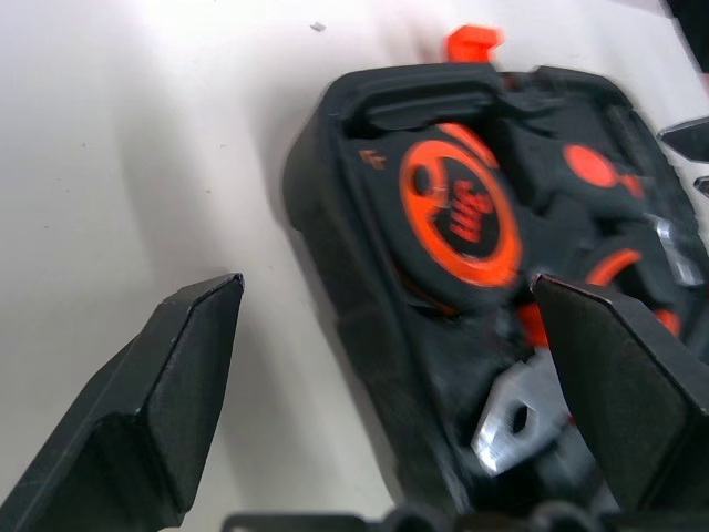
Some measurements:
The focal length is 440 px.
### Would you say pixel 470,498 or pixel 469,38 is farther from the camera?
Pixel 469,38.

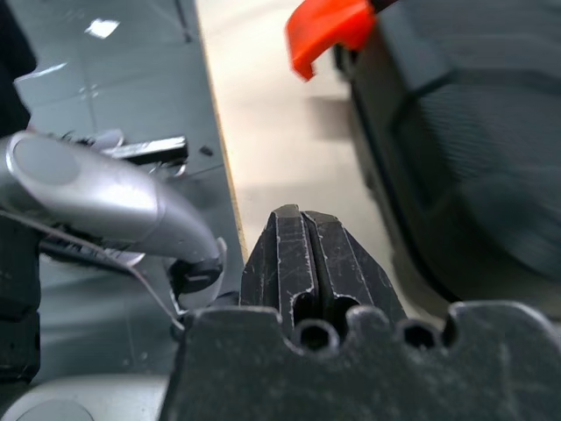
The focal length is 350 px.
### Would you say pixel 396,331 or pixel 47,399 is farther from the camera?
Pixel 47,399.

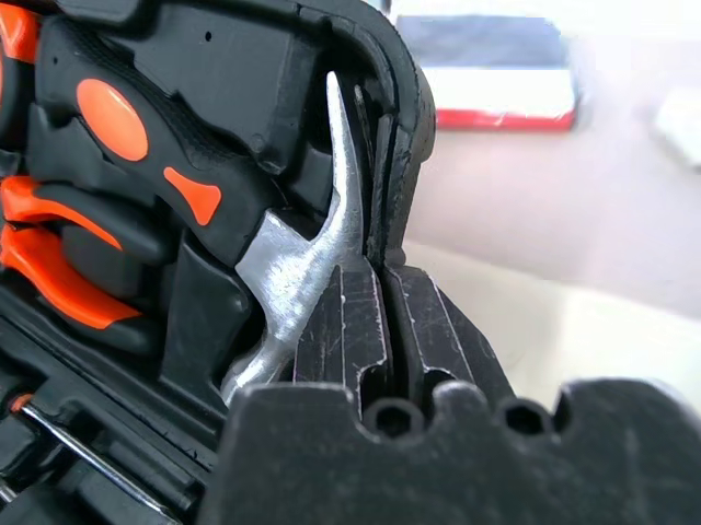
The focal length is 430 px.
### Would you say pixel 83,223 or pixel 69,19 is farther from the camera?
Pixel 83,223.

